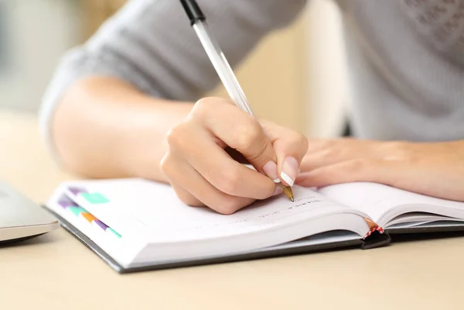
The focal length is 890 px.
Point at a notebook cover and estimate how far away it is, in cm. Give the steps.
Pixel: (203, 262)
Endpoints: (43, 206), (373, 239)
Size in pixels = sqrt((373 - 43)^2 + (239 - 206)^2) = 332 px
True size: about 19.0 cm
Distance from the camera = focal length * true size / size in pixels = 890 * 19.0 / 332 = 50.9 cm
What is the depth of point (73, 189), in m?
0.631
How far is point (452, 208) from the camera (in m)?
0.542
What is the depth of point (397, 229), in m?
0.529
